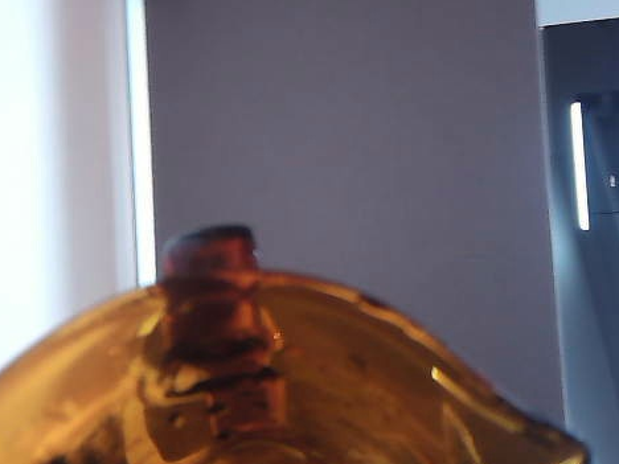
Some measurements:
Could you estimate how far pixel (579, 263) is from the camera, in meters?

3.769 m.

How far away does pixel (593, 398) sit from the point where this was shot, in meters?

3.800 m.

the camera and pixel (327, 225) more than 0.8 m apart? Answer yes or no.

No.

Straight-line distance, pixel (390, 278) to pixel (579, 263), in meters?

3.700 m.

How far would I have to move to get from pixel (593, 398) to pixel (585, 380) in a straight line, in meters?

0.122 m.

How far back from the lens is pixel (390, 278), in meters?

0.461 m.

